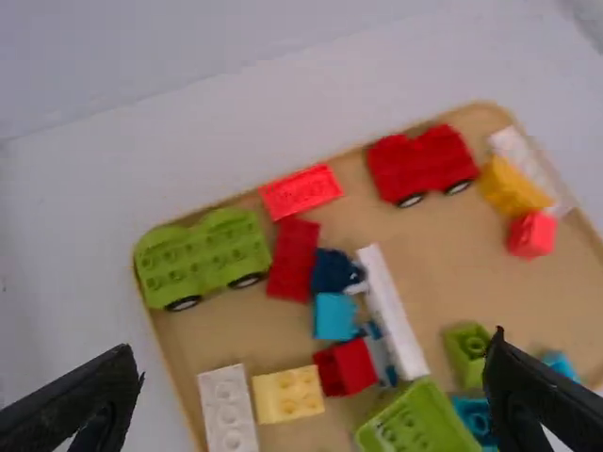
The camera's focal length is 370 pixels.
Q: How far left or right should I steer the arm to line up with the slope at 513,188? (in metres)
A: Right by 0.18 m
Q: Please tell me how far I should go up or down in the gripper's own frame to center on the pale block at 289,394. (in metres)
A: Down by 0.14 m
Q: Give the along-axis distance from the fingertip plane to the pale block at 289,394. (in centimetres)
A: 11 cm
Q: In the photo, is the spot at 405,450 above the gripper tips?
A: No
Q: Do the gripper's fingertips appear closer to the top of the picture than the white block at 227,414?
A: Yes
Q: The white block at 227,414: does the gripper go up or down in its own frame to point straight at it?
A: Down
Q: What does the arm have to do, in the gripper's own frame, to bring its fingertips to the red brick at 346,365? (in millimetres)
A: Right by 25 mm, down by 128 mm, forward by 121 mm
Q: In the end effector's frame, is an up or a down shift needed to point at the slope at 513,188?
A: Down
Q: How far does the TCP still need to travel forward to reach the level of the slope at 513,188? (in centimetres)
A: 23 cm
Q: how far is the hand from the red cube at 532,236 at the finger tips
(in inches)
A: 11 in
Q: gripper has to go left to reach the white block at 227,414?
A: Yes
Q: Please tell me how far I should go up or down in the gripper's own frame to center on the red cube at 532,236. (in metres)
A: Down by 0.07 m
